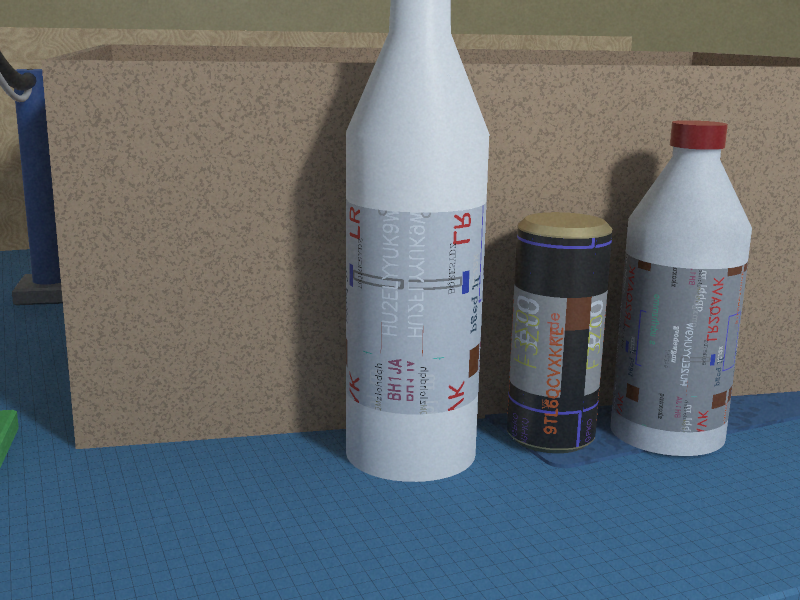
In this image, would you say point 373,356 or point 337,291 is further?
point 337,291

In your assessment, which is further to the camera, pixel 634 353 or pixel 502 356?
pixel 502 356

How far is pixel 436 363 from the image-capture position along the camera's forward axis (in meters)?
0.494

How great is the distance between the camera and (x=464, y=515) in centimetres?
47.7

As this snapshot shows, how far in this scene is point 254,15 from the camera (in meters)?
3.017

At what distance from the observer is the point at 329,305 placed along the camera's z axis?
1.814 ft

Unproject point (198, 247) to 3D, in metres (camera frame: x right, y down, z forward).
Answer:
(-0.114, -0.030, 0.526)

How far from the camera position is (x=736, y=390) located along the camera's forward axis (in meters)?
0.633

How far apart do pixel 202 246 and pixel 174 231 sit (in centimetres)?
1.8

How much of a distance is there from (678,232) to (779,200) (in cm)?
13.2

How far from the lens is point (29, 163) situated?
797mm

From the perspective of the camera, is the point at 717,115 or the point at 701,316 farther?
the point at 717,115

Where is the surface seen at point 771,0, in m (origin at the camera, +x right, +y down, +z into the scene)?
(1.407, -1.134, 3.526)

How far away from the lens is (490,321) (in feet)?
1.898

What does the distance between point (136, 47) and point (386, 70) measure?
467 millimetres

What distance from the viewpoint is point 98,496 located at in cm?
49.0

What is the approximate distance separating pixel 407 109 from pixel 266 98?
93mm
